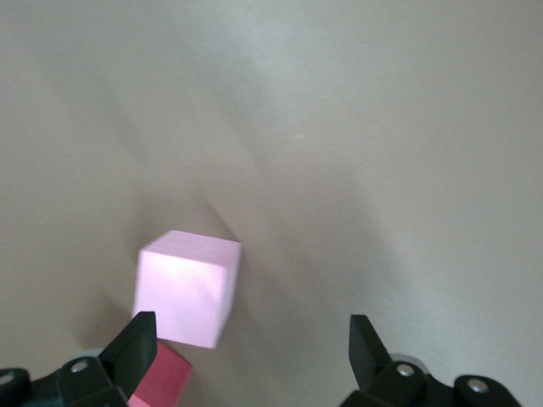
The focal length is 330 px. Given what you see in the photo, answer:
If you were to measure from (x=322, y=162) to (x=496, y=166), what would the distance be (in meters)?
0.14

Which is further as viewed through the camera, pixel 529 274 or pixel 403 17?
pixel 529 274

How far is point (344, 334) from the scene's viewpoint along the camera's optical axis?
0.29 m

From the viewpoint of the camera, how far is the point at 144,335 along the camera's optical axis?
5.40 inches

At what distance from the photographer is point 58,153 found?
0.899 feet

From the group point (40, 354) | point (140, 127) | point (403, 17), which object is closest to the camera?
point (403, 17)

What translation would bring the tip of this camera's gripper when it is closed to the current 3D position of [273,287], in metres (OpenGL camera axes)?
(0.010, -0.006, -0.119)

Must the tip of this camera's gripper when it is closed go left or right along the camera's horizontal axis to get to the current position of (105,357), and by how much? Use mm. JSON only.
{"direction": "left", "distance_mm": 49}

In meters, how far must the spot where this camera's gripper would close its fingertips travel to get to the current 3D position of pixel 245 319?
0.13

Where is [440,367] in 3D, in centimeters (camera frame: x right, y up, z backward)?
(14.6, -14.1, -28.6)

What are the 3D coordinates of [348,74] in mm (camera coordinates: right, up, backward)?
(56, 101, -248)

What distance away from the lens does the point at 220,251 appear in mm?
248

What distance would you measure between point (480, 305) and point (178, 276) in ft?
0.81

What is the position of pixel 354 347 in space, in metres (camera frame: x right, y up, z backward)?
(0.034, -0.060, -0.141)

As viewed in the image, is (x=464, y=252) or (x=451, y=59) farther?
(x=464, y=252)

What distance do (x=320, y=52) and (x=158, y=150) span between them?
0.15 meters

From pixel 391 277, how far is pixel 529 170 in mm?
134

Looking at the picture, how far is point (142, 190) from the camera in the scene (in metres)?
0.28

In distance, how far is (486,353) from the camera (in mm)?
281

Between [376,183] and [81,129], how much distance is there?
0.24 m

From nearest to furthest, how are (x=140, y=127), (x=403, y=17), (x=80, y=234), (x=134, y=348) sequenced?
(x=134, y=348)
(x=403, y=17)
(x=140, y=127)
(x=80, y=234)

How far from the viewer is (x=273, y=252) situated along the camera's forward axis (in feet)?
0.91

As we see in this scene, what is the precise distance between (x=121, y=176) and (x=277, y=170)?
5.13 inches

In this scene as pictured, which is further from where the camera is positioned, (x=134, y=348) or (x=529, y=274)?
(x=529, y=274)

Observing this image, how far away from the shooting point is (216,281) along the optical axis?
22.1 cm

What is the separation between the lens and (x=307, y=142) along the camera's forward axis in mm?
259

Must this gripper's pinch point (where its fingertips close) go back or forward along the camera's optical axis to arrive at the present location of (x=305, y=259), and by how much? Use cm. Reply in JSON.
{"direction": "forward", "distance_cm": 11.2}
